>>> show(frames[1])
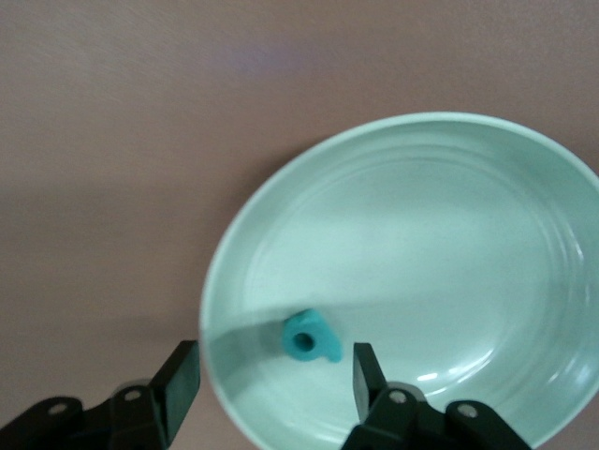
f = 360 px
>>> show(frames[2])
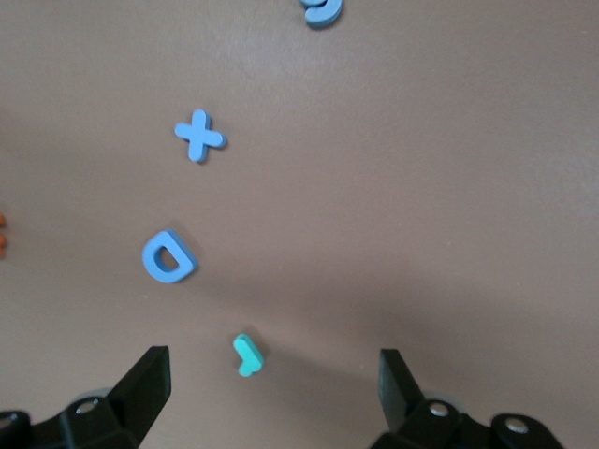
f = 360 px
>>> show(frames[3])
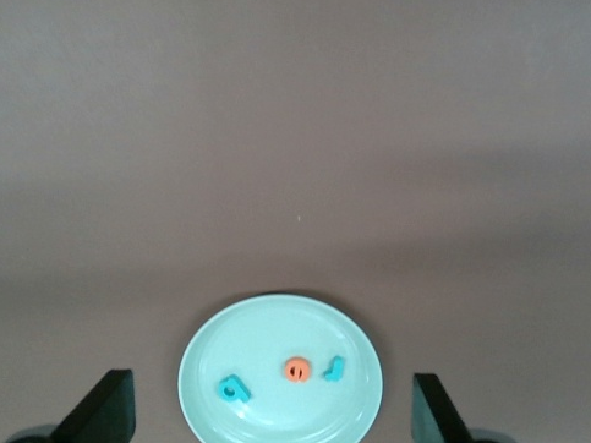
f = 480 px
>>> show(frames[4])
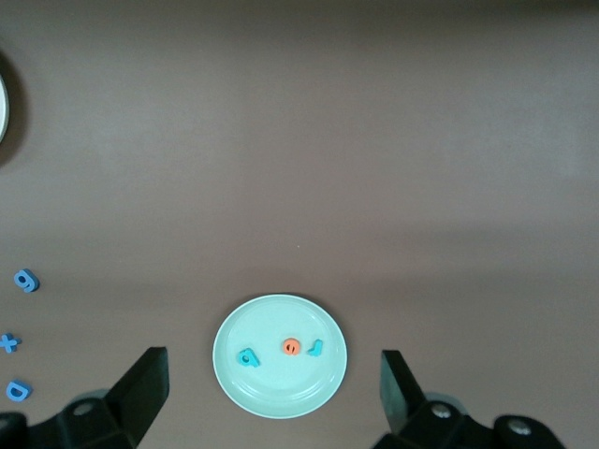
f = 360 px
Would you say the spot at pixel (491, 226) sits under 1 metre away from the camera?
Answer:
Yep
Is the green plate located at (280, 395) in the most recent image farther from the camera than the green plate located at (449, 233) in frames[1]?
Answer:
Yep
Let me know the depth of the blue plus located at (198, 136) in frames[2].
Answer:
0.218 metres
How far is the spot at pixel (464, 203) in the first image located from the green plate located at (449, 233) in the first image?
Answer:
0.016 metres
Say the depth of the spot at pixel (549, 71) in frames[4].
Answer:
0.494 metres
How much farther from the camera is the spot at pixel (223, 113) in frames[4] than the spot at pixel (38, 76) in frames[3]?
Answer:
0.088 metres
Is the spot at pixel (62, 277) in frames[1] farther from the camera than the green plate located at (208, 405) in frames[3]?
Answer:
Nope
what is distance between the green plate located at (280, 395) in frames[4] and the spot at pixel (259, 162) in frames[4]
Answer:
0.359 metres
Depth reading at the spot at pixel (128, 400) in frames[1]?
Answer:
0.109 metres
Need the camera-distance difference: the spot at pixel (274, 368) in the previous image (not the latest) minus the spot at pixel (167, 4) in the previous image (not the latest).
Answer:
0.084 metres
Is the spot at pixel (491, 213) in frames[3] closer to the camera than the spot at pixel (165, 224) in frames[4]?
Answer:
Yep
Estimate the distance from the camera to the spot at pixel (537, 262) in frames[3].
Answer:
0.453 metres
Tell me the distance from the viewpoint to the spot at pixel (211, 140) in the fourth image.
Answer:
0.511 metres
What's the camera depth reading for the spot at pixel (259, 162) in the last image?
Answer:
0.515 metres
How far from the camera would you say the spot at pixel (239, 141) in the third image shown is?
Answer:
0.428 metres
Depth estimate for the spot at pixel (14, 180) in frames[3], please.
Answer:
0.442 metres
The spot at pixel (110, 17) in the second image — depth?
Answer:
0.220 metres
